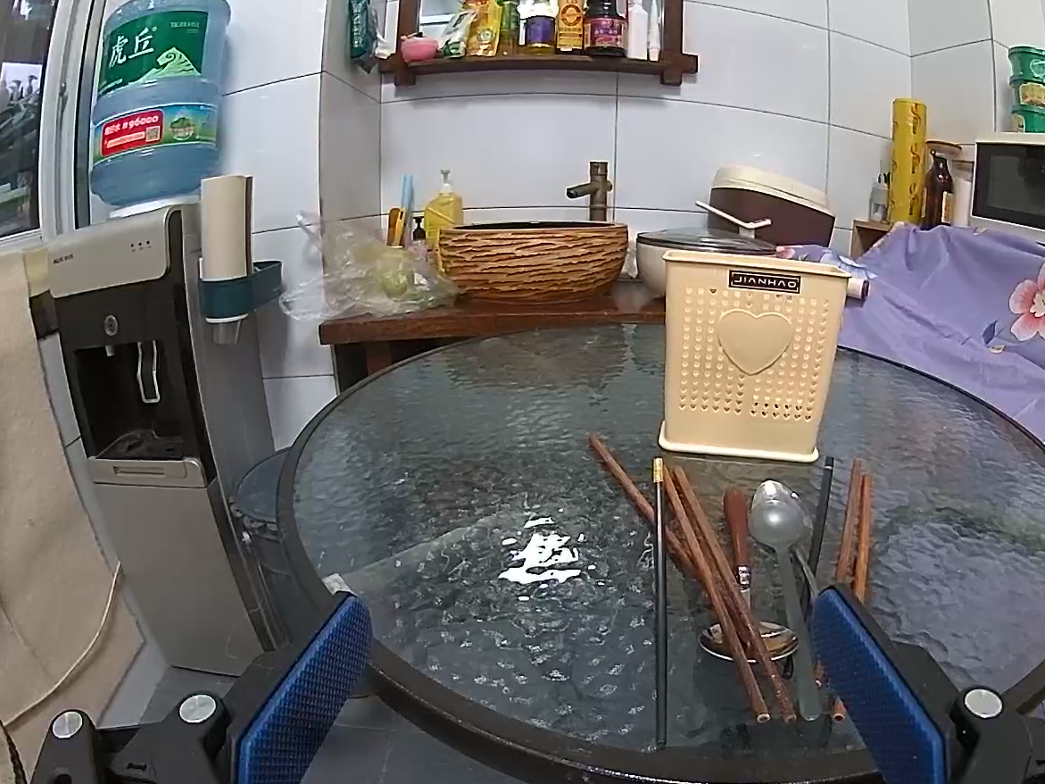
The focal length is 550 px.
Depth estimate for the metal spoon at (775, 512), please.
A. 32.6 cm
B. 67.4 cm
A

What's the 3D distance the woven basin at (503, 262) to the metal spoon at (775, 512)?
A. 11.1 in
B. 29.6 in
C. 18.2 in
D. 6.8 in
B

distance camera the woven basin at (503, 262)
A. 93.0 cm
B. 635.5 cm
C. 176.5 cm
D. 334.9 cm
A

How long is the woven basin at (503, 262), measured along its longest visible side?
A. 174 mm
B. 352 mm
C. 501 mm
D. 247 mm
B

